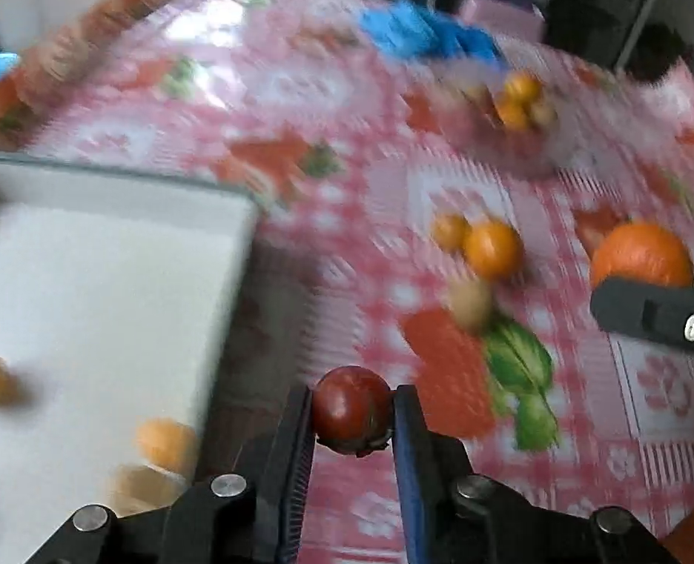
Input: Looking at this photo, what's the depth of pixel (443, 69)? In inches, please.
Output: 13.2 inches
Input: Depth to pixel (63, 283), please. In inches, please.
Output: 7.9 inches
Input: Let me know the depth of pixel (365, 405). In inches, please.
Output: 4.3 inches
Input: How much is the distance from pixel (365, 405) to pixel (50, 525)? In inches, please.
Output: 5.4 inches
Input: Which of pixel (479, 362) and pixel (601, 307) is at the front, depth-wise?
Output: pixel (601, 307)
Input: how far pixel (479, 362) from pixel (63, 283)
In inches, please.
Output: 8.4 inches
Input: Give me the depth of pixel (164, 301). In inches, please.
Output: 8.2 inches
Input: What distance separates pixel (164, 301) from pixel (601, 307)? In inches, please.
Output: 7.3 inches
